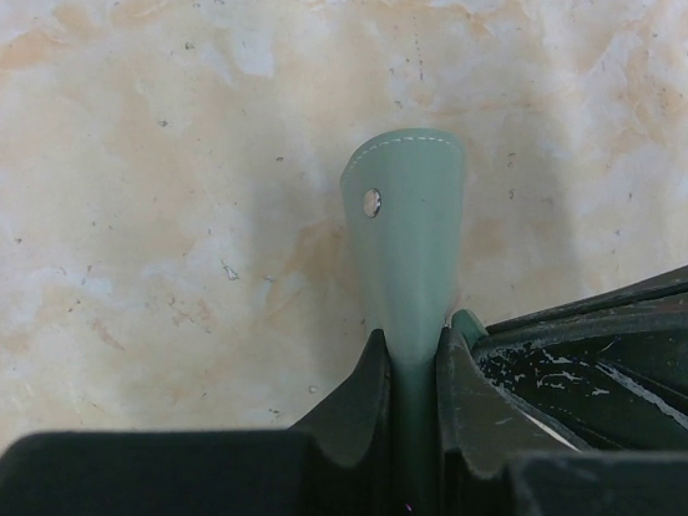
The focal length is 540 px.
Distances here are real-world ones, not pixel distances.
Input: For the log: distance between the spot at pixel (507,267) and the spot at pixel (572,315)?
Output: 2.7 inches
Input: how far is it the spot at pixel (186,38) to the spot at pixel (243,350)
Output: 3.9 inches
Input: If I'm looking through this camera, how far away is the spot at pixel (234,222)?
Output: 7.0 inches
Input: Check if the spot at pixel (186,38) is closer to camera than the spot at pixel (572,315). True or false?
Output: false
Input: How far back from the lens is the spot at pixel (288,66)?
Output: 7.3 inches
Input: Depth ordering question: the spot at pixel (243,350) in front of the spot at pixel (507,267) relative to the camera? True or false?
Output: true
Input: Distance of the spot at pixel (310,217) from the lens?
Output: 7.2 inches
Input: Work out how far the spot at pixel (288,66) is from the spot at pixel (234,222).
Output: 2.2 inches
